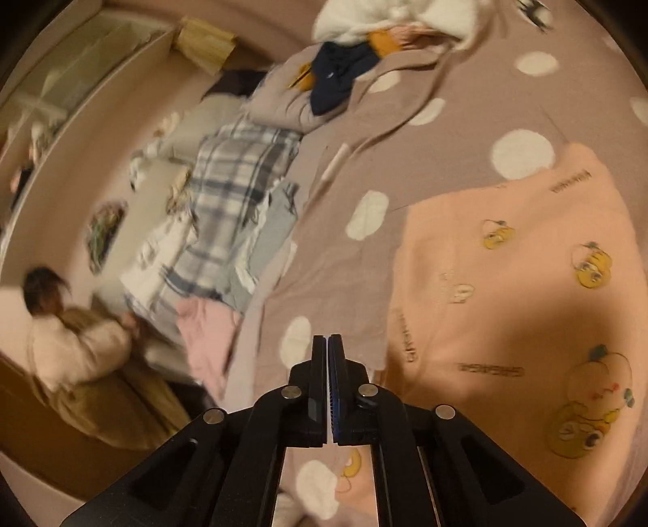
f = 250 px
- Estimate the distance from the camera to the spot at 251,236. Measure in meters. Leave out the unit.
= 0.574
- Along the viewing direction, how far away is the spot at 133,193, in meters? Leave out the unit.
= 0.895
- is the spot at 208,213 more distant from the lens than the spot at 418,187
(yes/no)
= yes
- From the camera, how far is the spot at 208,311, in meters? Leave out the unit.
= 0.553
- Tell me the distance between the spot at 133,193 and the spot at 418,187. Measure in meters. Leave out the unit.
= 1.246
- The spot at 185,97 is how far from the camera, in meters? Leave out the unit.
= 0.936
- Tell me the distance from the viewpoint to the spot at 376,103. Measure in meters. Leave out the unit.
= 0.331
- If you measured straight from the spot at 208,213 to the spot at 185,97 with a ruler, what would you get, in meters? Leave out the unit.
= 0.989
